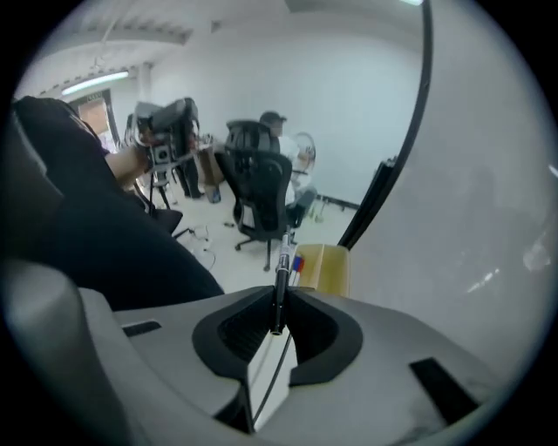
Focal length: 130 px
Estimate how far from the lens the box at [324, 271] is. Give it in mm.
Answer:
It's roughly 281 millimeters from the lens.
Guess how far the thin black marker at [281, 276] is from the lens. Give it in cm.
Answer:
I'd estimate 10.8 centimeters.
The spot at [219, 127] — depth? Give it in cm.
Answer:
About 180.1 centimeters.
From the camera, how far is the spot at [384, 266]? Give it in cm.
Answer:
12.0 centimeters.
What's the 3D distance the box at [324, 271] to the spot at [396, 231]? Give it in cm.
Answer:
Best guess: 19.7 centimeters.
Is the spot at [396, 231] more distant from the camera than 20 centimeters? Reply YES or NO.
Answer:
NO
